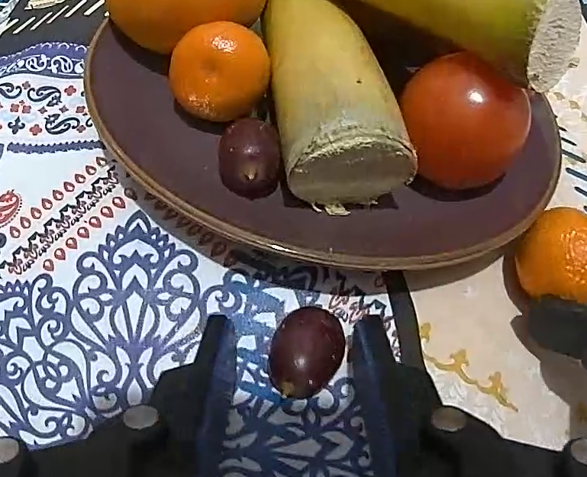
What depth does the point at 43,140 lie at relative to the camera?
0.16m

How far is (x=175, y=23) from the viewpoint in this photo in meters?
0.15

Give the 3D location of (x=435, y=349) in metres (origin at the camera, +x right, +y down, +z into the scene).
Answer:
(0.042, 0.034, 0.133)

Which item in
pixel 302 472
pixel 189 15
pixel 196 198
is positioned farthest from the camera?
pixel 189 15

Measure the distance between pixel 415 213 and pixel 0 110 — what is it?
16.3 centimetres

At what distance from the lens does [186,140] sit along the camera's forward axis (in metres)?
0.15

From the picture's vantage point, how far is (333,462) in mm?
110

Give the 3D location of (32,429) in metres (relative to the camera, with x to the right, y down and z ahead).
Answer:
(-0.069, 0.051, 0.103)

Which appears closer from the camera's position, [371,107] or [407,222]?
[371,107]

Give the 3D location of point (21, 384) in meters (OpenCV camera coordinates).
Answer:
(-0.075, 0.041, 0.110)

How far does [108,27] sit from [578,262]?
19.3cm

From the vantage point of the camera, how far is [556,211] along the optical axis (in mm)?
140

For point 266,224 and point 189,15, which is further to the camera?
point 189,15

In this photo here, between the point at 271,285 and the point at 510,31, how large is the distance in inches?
3.98

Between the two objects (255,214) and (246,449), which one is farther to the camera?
(255,214)

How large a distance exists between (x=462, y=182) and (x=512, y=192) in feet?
0.07

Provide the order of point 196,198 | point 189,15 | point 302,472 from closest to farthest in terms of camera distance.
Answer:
point 302,472 < point 196,198 < point 189,15

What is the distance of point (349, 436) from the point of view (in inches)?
4.52

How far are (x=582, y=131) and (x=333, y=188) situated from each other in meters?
0.15

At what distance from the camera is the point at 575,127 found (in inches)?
7.77

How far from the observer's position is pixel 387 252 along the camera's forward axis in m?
0.13

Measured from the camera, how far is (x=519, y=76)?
12.0cm

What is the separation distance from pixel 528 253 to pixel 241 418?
101mm
